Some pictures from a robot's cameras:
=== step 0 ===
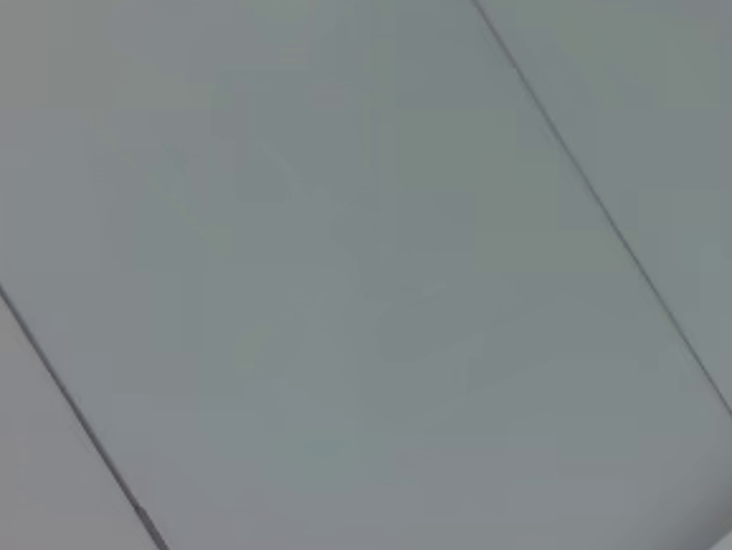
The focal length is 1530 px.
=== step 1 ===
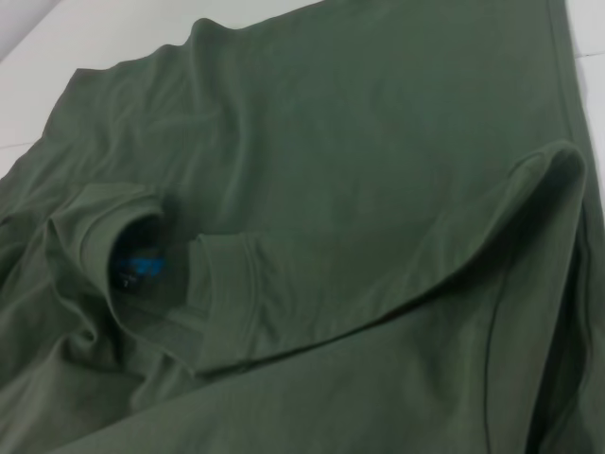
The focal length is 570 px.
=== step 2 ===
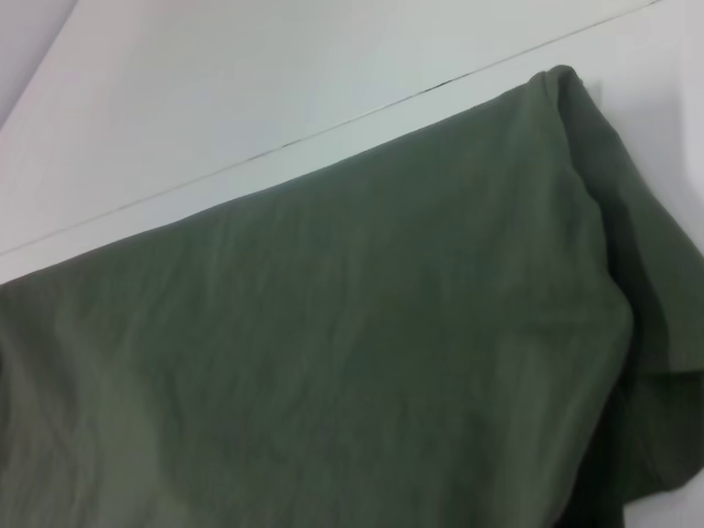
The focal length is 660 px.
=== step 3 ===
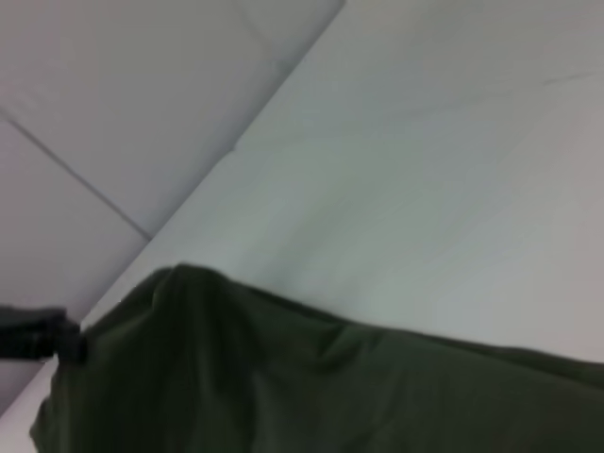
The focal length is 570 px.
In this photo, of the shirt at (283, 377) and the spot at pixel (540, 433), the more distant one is the shirt at (283, 377).
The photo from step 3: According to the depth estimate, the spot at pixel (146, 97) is 867 millimetres from the camera.
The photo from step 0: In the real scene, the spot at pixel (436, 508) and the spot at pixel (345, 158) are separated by 232 millimetres, point to point.
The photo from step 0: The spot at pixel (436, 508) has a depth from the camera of 970 millimetres.
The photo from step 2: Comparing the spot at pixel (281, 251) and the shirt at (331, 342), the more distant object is the spot at pixel (281, 251).
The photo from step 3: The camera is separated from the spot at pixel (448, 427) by 295 millimetres.
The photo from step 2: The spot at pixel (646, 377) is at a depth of 219 millimetres.
